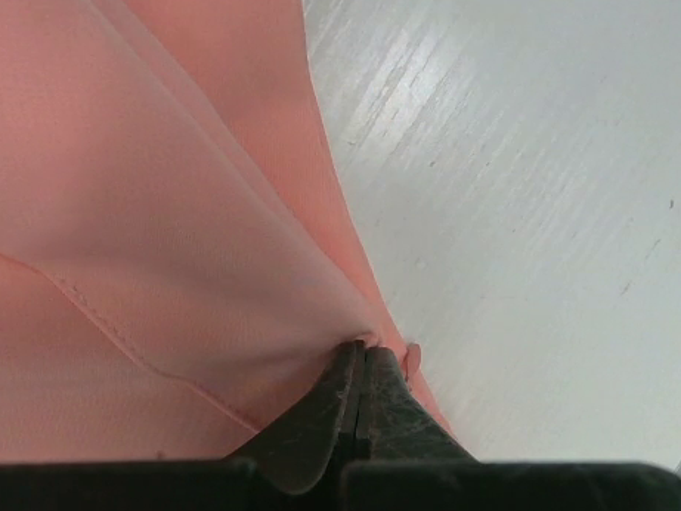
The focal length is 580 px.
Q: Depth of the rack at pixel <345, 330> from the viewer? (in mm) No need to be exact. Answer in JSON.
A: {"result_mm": null}
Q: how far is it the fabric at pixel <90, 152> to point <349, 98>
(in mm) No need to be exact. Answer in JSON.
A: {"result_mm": 59}
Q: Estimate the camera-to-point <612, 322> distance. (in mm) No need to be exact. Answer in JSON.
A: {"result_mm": 182}
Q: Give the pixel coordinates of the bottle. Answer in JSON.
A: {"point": null}
